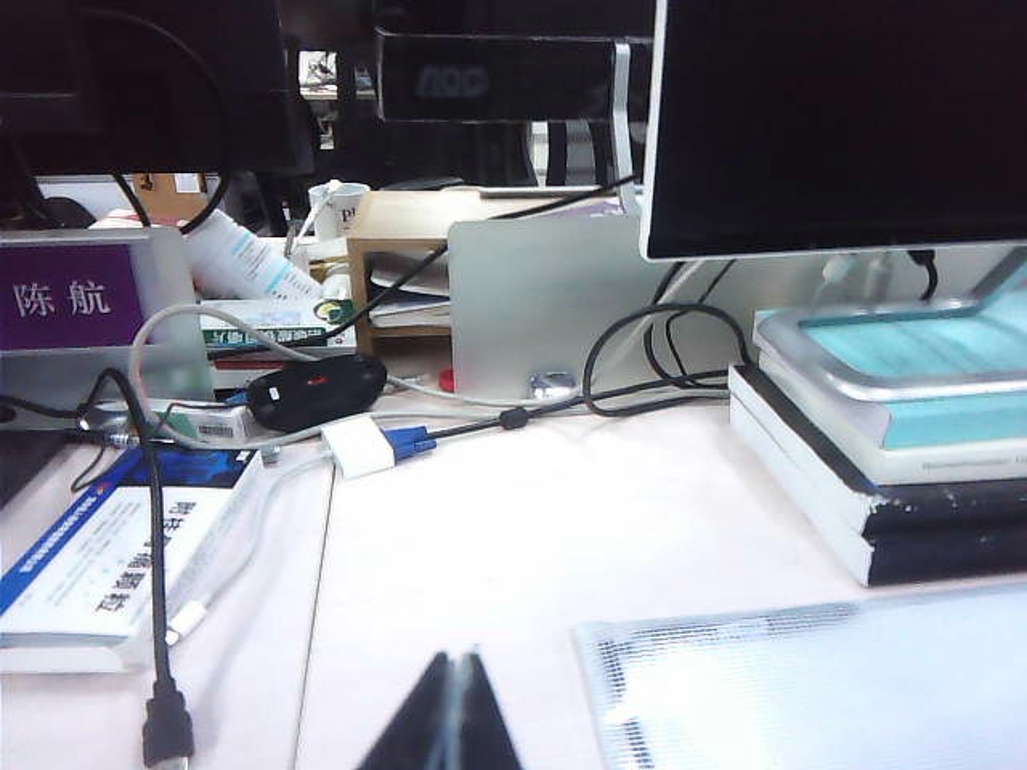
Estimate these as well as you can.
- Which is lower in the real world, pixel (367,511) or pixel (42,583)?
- Pixel (367,511).
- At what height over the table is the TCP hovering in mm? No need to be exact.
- 221 millimeters.
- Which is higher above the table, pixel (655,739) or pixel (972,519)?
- Pixel (972,519).
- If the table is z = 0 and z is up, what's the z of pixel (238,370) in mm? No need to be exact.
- 33 millimeters.
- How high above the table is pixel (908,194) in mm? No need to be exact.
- 206 millimeters.
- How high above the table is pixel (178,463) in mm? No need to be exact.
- 21 millimeters.
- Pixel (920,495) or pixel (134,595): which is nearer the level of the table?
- Pixel (134,595).
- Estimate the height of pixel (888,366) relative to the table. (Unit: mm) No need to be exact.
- 96 millimeters.
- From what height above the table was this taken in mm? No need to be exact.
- 298 millimeters.
